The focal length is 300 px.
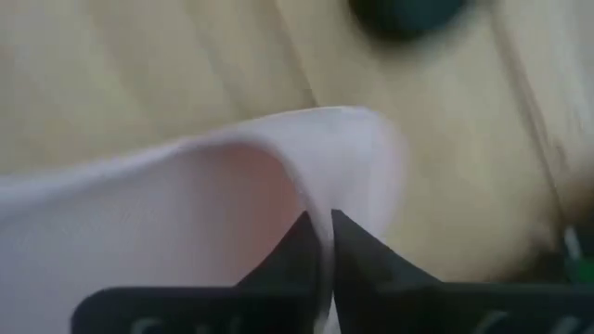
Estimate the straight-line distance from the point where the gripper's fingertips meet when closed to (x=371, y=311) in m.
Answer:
0.049

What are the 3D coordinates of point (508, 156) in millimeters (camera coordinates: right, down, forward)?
(154, -9, 213)

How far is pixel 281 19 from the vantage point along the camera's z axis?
0.175 m

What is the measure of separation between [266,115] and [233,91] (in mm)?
24

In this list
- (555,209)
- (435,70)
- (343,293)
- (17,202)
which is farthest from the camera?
(555,209)

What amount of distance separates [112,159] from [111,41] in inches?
2.53

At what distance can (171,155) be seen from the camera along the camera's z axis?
0.564 ft

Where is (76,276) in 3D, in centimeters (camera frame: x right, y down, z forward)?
(-12.7, 6.3, 17.3)

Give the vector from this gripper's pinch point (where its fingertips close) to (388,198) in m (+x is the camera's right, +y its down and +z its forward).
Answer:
(0.053, 0.001, 0.091)

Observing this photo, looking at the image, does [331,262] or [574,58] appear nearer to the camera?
[331,262]

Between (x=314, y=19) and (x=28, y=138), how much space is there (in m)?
0.173

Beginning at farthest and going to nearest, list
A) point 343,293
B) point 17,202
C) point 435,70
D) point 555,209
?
1. point 555,209
2. point 435,70
3. point 17,202
4. point 343,293

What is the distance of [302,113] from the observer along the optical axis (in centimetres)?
17.9

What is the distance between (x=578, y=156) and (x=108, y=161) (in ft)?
1.065

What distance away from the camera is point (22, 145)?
0.160 metres

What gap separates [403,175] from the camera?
0.658ft

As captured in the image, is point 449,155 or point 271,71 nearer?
point 271,71

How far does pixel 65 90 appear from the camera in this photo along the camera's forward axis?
16.0cm

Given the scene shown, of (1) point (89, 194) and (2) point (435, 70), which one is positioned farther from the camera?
(2) point (435, 70)

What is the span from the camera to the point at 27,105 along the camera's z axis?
0.158 m

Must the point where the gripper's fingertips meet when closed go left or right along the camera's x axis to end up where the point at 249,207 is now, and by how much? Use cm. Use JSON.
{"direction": "left", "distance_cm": 3.6}

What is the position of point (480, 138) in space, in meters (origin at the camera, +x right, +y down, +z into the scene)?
(0.130, -0.021, 0.208)

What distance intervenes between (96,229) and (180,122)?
0.079 meters

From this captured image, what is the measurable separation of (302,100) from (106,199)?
0.127 m

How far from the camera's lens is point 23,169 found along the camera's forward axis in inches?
6.37

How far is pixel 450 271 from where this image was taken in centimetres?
21.6

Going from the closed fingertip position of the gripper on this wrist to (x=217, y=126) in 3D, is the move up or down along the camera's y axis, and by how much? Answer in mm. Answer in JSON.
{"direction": "up", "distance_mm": 43}
